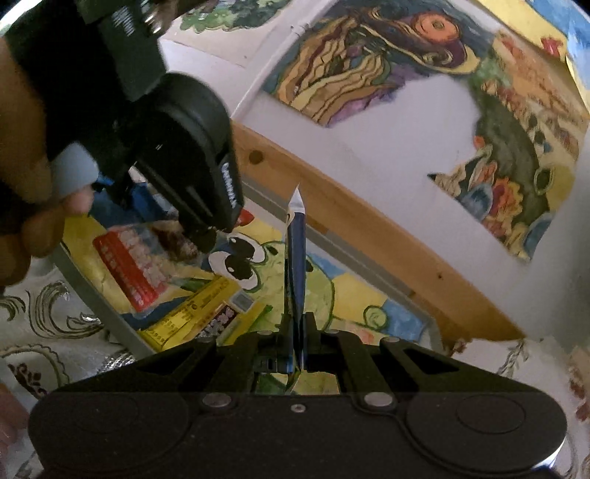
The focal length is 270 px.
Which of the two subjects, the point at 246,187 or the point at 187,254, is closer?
the point at 187,254

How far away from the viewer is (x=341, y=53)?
0.345 meters

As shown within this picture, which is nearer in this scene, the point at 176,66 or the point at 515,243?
the point at 515,243

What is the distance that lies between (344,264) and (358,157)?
16.1cm

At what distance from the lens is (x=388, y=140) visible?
0.365 meters

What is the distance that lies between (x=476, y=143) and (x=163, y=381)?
462mm

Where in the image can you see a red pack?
(127, 269)

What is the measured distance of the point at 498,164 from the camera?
332 millimetres

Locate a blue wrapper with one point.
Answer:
(295,266)

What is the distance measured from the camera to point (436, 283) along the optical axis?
1.068 feet

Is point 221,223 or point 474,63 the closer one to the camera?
point 221,223

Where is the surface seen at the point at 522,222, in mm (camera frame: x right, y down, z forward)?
(369, -52, 342)

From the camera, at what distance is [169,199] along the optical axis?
0.398 ft

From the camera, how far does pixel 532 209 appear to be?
331 millimetres

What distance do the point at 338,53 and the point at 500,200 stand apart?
0.346m

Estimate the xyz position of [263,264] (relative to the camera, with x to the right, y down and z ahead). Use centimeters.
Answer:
(-3.8, 1.1, 29.2)

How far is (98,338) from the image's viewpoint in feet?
0.468

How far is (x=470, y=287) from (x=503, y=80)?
1.159ft

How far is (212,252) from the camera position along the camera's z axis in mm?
262

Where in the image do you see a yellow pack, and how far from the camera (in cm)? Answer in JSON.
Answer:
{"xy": [192, 310], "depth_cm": 18.1}
